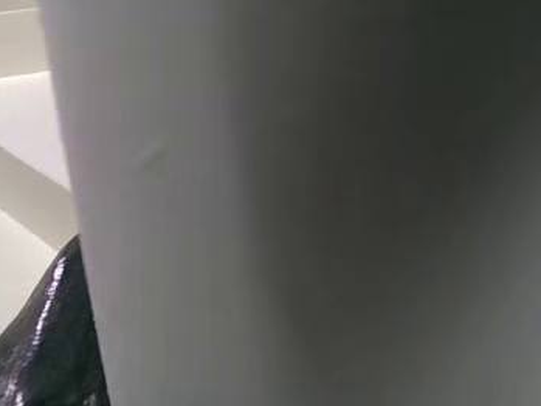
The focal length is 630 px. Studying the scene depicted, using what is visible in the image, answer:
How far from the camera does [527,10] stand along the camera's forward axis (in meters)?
0.047

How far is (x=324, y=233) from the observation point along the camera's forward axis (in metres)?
0.055

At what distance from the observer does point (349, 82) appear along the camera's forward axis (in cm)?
4.9

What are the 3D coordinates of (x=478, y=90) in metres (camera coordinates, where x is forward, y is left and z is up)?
(0.049, -0.016, 0.009)

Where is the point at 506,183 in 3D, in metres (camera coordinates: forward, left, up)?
(0.054, -0.020, 0.002)

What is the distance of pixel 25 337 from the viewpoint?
6.4 cm

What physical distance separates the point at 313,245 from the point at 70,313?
0.090 ft

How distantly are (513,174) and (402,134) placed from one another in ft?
0.035

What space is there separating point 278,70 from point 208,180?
1.2 cm

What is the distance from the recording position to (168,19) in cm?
5.1

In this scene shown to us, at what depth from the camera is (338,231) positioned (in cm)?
5.5

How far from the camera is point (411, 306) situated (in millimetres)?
59

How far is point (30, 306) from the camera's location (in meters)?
0.068
